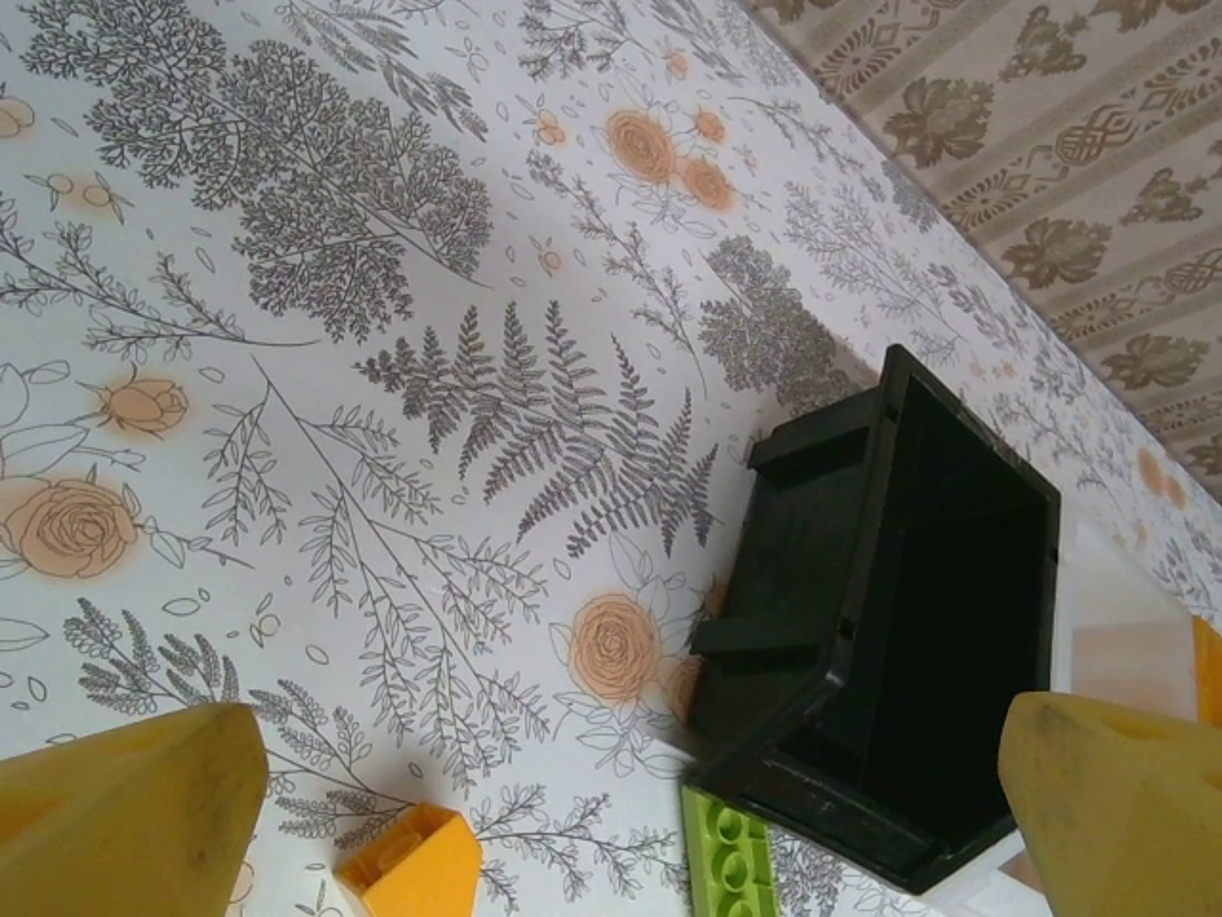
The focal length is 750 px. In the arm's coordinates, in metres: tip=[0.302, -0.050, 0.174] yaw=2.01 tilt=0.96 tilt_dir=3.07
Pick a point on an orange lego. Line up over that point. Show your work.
Orange lego: at (422, 864)
Where the gripper would land: (322, 732)
Error right in the picture ≈ 0.022 m
Error up in the picture ≈ -0.033 m
Picture right, in the arm's axes = (cos(yaw), sin(yaw)) = (cos(2.01), sin(2.01)) = (-0.425, 0.905)
Picture up, in the arm's axes = (-sin(yaw), cos(yaw)) = (-0.905, -0.425)
Move = error right × picture right + error up × picture up = 0.022 × (-0.425, 0.905) + (-0.033) × (-0.905, -0.425) = (0.021, 0.034) m
Goal = tip + move = (0.302, -0.050) + (0.021, 0.034) = (0.323, -0.016) m
Distance to move = √(0.021² + 0.034²) = 0.040 m
Already lined up (within 0.02 m)? 0.040 ≥ 0.02, so no
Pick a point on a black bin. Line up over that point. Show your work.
Black bin: at (871, 648)
Where the gripper would land: (322, 732)
Error right in the picture ≈ 0.247 m
Error up in the picture ≈ 0.034 m
Picture right, in the arm's axes = (cos(yaw), sin(yaw)) = (cos(2.01), sin(2.01)) = (-0.425, 0.905)
Picture up, in the arm's axes = (-sin(yaw), cos(yaw)) = (-0.905, -0.425)
Move = error right × picture right + error up × picture up = 0.247 × (-0.425, 0.905) + 0.034 × (-0.905, -0.425) = (-0.136, 0.209) m
Goal = tip + move = (0.302, -0.050) + (-0.136, 0.209) = (0.166, 0.159) m
Distance to move = √((-0.136)² + 0.209²) = 0.249 m
Already lined up (within 0.02 m)? 0.249 ≥ 0.02, so no
